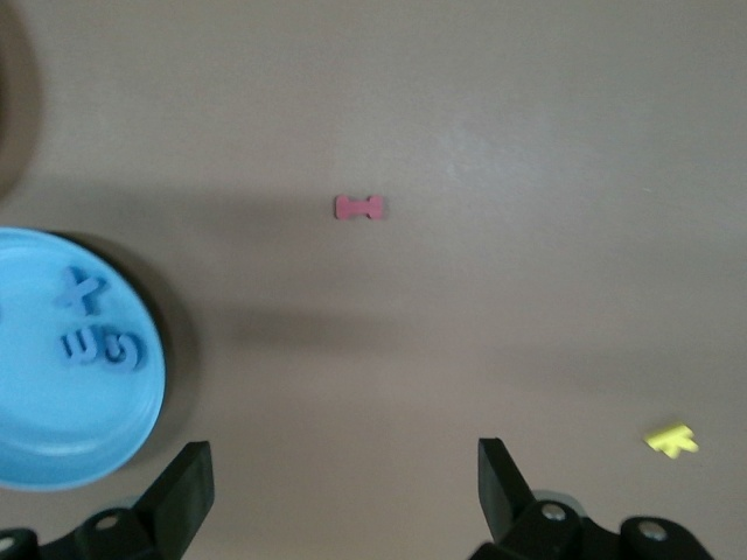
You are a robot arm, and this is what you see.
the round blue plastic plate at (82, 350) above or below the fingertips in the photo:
Above
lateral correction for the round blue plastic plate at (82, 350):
Left
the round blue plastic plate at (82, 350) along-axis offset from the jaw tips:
16.8 cm
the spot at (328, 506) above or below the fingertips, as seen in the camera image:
Below
